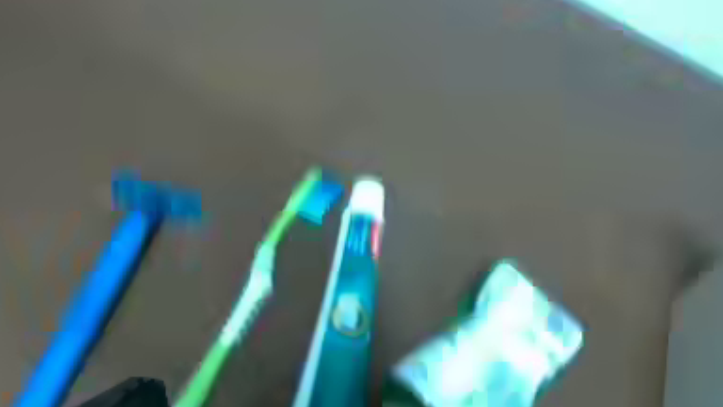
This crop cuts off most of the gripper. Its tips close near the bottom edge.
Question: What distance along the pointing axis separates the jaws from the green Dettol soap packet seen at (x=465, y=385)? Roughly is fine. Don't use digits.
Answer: one hundred ten millimetres

